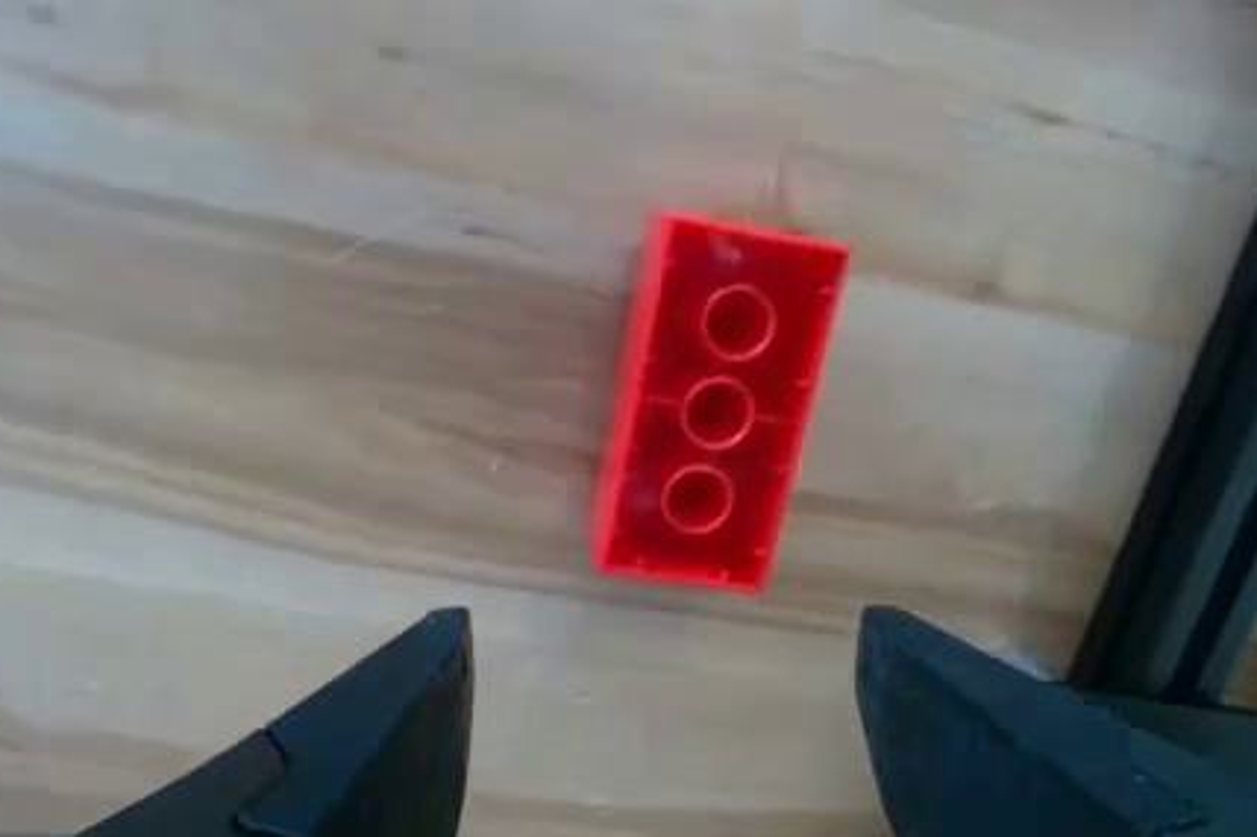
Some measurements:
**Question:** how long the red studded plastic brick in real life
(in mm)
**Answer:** About 64 mm.

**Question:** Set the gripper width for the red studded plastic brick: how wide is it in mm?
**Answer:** 33 mm

